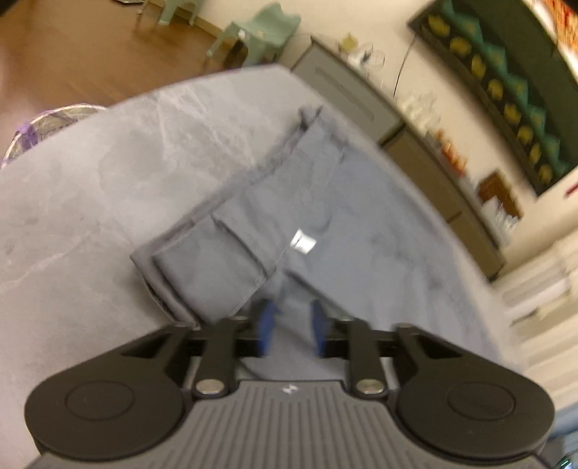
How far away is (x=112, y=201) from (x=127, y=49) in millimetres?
1368

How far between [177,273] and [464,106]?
1.78 meters

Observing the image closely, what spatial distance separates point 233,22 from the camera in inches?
41.91

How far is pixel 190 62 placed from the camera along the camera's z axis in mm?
1092

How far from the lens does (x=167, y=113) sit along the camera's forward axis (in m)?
0.23

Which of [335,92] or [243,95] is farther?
[335,92]

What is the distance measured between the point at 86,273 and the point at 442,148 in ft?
5.32

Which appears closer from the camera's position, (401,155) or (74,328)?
(74,328)

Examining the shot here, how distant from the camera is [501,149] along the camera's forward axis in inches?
50.15

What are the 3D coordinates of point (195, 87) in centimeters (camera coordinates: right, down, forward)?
(-11.8, -19.2, 27.3)

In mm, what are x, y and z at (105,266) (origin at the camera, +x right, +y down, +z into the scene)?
(-117, 14, 138)

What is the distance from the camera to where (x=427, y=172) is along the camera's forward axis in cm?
128.4

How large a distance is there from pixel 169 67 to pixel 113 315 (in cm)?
132.3

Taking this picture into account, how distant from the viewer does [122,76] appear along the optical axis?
2.584 ft

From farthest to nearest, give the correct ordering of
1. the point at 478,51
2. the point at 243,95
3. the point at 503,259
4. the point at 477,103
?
the point at 503,259
the point at 477,103
the point at 478,51
the point at 243,95

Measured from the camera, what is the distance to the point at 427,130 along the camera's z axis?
1.30 m

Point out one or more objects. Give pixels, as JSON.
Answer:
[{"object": "grey trousers", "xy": [289, 219]}]

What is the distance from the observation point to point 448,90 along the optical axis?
47.64 inches
